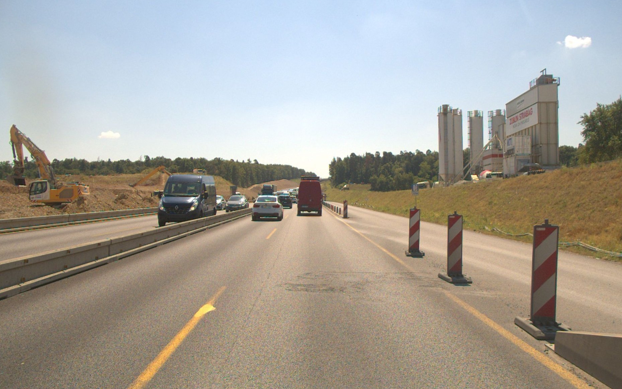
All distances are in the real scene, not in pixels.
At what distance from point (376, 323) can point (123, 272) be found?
611cm

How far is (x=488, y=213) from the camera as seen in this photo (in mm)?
35565

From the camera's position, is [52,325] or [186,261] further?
[186,261]

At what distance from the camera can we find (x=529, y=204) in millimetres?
31648

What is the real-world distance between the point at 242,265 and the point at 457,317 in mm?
5959

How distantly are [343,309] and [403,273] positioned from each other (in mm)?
3873

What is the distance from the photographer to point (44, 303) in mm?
7491

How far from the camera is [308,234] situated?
841 inches

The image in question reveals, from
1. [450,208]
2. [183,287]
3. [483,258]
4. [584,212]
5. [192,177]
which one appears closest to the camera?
[183,287]

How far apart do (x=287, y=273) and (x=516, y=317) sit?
4.97m

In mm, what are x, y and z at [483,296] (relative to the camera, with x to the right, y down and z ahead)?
(2731, 1531, 8544)

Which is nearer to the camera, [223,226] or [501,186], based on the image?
[223,226]

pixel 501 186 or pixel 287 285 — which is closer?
pixel 287 285

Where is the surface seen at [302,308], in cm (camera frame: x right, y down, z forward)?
(-12, 149, 742)

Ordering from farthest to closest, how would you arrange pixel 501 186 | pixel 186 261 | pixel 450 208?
pixel 450 208 > pixel 501 186 > pixel 186 261

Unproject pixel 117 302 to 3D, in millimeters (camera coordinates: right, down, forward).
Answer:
(-2781, 1478, 7803)

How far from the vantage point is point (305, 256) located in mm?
13693

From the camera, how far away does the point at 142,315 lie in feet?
22.8

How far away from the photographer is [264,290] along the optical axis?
891cm

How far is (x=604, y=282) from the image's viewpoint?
10.2 m

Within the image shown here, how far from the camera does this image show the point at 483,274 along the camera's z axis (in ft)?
35.8

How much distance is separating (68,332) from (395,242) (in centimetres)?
1354

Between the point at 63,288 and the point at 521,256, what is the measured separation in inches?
443
